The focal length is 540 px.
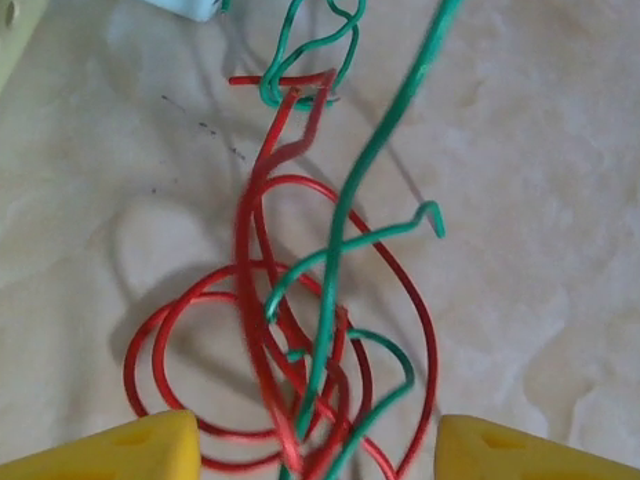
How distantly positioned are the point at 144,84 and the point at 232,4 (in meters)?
0.06

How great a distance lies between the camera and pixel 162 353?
15.8cm

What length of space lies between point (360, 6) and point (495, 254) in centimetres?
11.8

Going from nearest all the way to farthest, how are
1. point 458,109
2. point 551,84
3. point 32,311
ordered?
point 32,311 < point 458,109 < point 551,84

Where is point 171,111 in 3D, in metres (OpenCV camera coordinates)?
(-0.053, -0.046, 0.194)

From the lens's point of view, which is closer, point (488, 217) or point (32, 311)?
point (32, 311)

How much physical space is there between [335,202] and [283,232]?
0.02m

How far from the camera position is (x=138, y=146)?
18.5cm

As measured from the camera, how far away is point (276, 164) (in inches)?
7.59

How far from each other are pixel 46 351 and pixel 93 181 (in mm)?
56

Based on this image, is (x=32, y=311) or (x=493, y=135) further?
(x=493, y=135)

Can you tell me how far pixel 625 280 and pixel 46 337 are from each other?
22.0 centimetres

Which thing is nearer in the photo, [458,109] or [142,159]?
[142,159]

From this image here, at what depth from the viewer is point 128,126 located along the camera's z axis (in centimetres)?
18.7

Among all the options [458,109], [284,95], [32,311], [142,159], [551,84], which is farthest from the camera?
[551,84]

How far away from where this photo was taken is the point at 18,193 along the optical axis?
168mm

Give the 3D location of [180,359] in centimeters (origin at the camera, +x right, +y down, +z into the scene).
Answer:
(-4.3, 3.6, 16.4)

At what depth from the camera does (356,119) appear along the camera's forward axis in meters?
0.22

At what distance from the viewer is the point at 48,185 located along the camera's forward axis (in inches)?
6.75

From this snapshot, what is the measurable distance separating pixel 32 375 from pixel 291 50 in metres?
0.15

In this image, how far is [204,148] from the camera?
193 millimetres

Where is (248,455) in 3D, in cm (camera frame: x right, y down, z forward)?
(-2.1, 6.4, 16.0)

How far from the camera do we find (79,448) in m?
0.07
